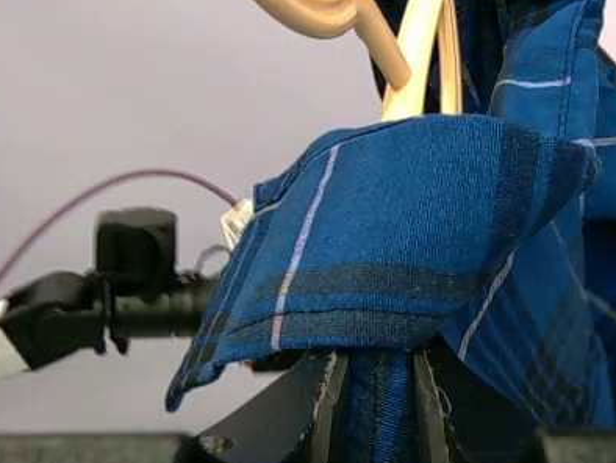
The z-distance from the camera to the point at column 121, row 305 is 57cm.
Looking at the point at column 335, row 441 and the point at column 410, row 276, the camera sits closer to the point at column 335, row 441.
In camera coordinates, the point at column 107, row 427 has a depth of 100cm.
The picture puts the point at column 290, row 426 at a depth of 8cm.
The point at column 358, row 158 lies at roughly 13cm from the camera.
The point at column 315, row 394 appears at a camera distance of 9cm.
The distance separating the point at column 121, row 305 and the point at column 290, row 426 is roughly 52cm.
